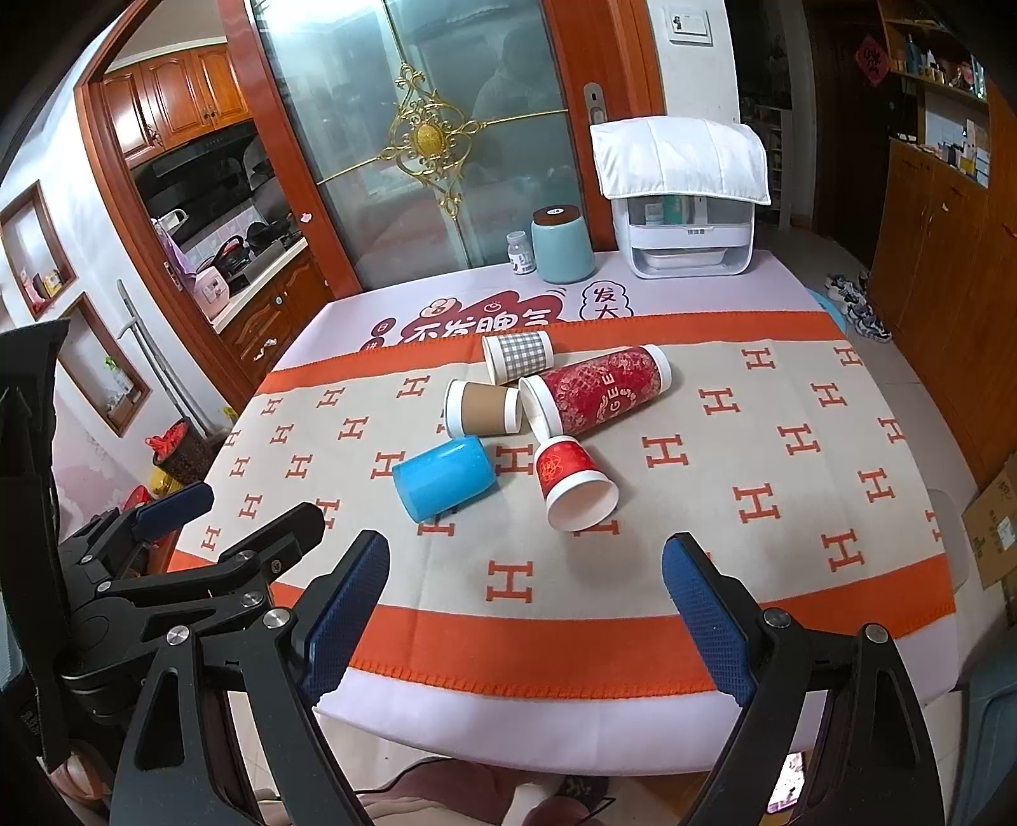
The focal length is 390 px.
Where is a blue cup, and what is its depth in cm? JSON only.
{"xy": [453, 471], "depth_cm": 42.3}
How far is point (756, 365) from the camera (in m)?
0.500
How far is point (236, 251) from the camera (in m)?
1.470
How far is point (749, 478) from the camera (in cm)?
39.3
